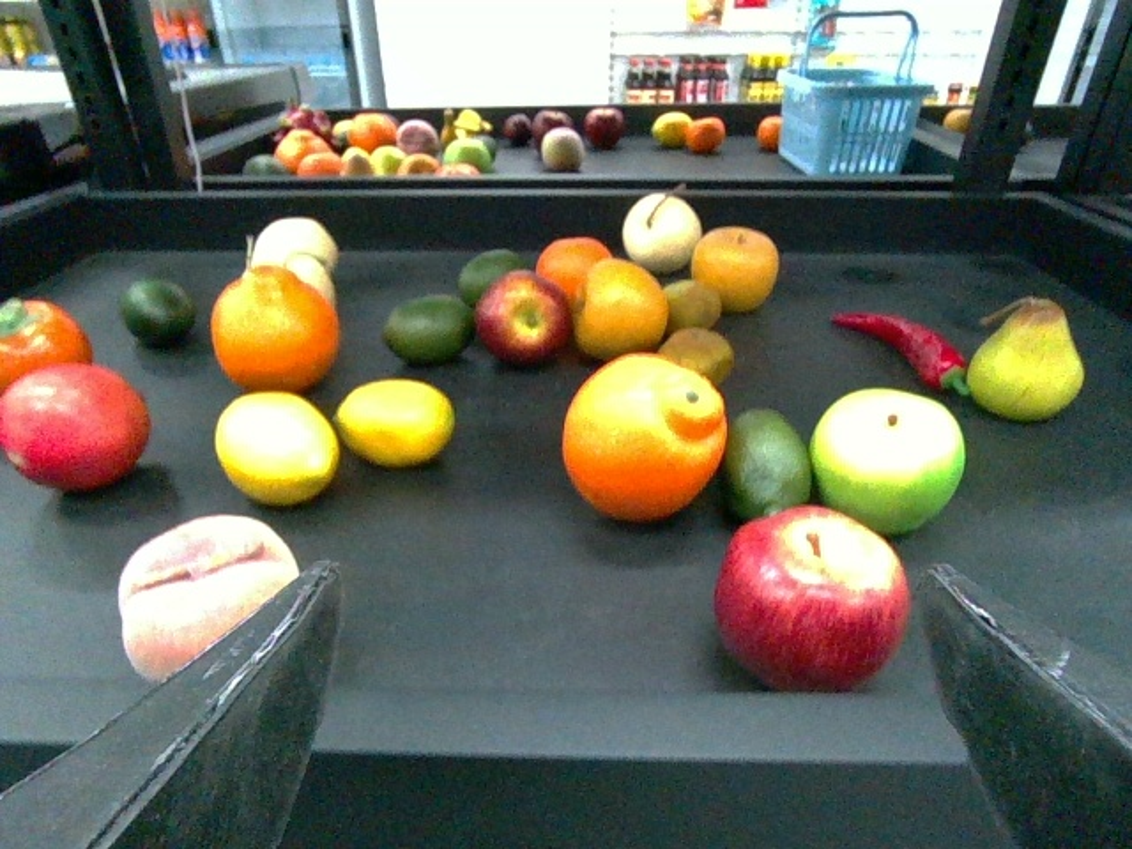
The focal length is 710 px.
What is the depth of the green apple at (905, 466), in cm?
39.0
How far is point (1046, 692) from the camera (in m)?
0.076
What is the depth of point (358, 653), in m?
0.348
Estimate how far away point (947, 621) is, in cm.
9.3
